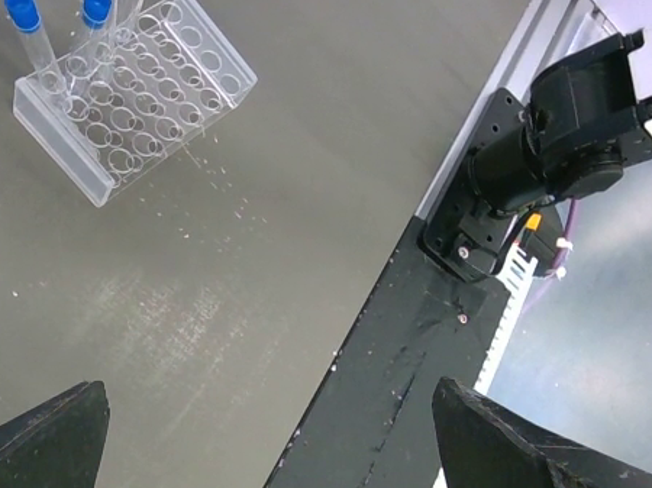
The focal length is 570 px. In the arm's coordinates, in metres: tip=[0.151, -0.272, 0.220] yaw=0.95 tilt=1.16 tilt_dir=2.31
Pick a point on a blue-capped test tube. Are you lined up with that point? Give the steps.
Blue-capped test tube: pixel (19, 2)
Spot straight below the gripper: (124, 431)
Gap right in the picture ≈ -0.078 m
Gap up in the picture ≈ 0.189 m
Picture right, in the arm's axes = (cos(yaw), sin(yaw)) = (cos(0.95), sin(0.95)) = (0.582, 0.813)
Picture up, in the arm's axes = (-sin(yaw), cos(yaw)) = (-0.813, 0.582)
Move = gap right × picture right + gap up × picture up = -0.078 × (0.582, 0.813) + 0.189 × (-0.813, 0.582) = (-0.199, 0.047) m
Target = tip + move = (0.151, -0.272) + (-0.199, 0.047) = (-0.048, -0.225) m
Distance to move = √((-0.199)² + 0.047²) = 0.204 m
Lined up (within 0.02 m)? 0.204 ≥ 0.02, so no
